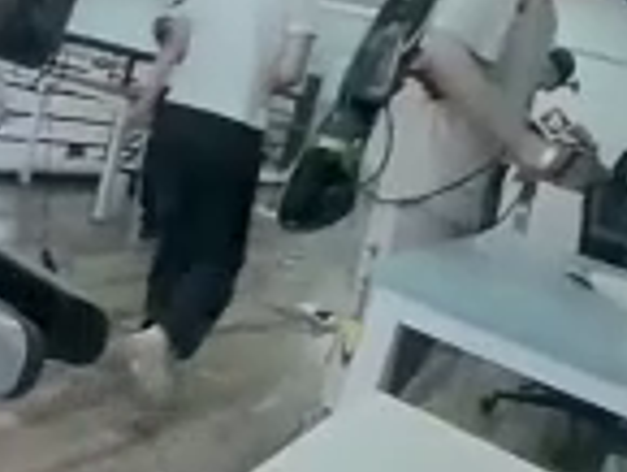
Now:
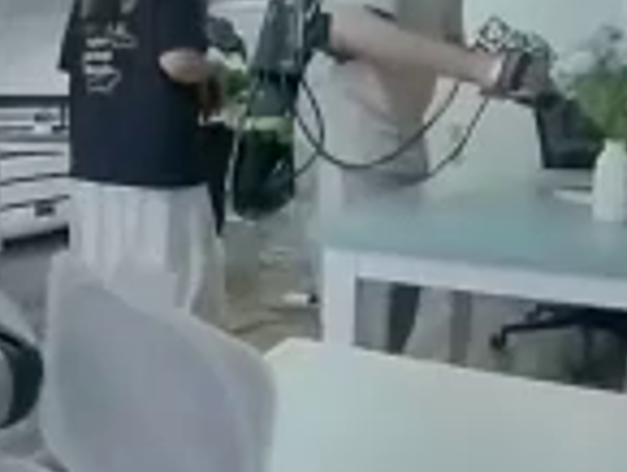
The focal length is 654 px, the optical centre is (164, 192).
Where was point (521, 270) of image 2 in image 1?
[545, 355]
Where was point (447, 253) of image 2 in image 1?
[481, 320]
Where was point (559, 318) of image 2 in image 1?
[553, 400]
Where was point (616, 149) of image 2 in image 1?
out of view
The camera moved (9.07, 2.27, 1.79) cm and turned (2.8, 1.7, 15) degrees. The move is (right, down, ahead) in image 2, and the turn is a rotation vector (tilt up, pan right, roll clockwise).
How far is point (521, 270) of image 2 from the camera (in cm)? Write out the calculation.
Same point in image 1: (545, 355)
Lens distortion: too large to triangulate
Depth by eye ≈ 79.1 cm
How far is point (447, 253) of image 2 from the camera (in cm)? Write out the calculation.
Same point in image 1: (481, 320)
Lens distortion: too large to triangulate
Depth by eye ≈ 86.0 cm
